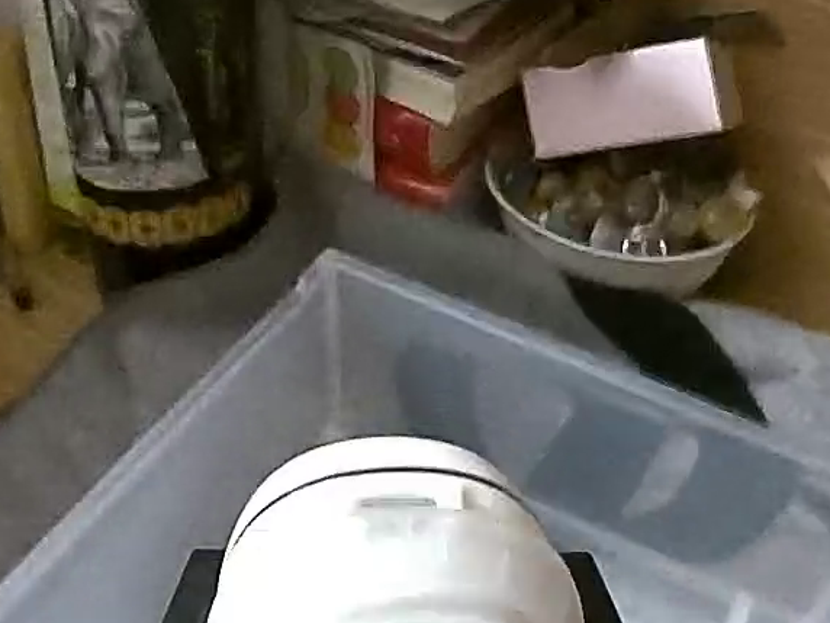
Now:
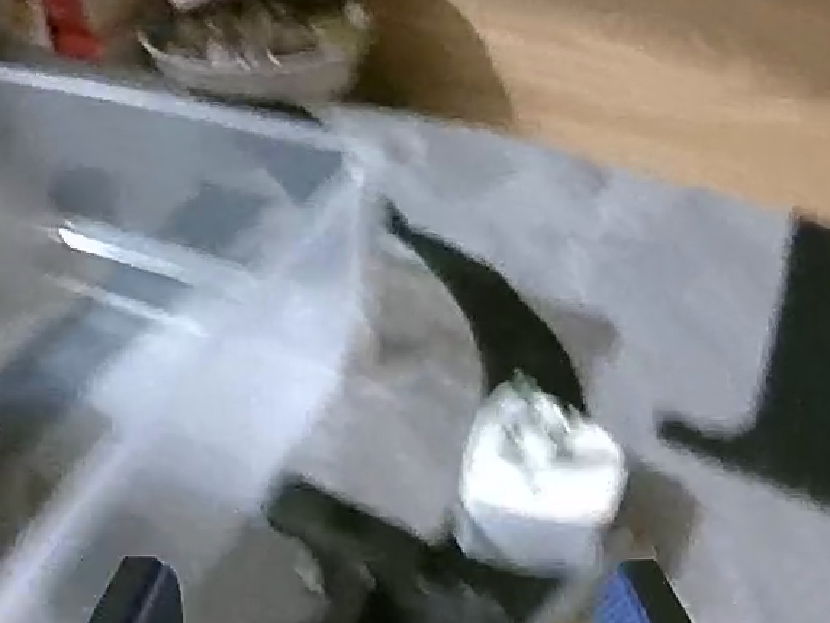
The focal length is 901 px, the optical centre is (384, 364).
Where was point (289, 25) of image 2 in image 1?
[678, 204]
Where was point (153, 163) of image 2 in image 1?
[617, 446]
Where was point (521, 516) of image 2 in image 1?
out of view
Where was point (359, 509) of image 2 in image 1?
out of view
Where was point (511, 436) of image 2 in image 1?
out of view
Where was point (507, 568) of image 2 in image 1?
out of view
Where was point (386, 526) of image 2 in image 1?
out of view
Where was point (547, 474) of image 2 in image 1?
out of view
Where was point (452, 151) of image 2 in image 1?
out of view
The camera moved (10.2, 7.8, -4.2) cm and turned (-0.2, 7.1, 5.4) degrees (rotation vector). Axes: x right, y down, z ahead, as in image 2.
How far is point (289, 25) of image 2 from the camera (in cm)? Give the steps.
In image 1: (678, 204)
Lens distortion: too large to triangulate
Depth by eye ~ 36.6 cm
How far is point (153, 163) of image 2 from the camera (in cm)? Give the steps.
In image 1: (617, 446)
Lens distortion: too large to triangulate
Depth by eye ~ 27.1 cm
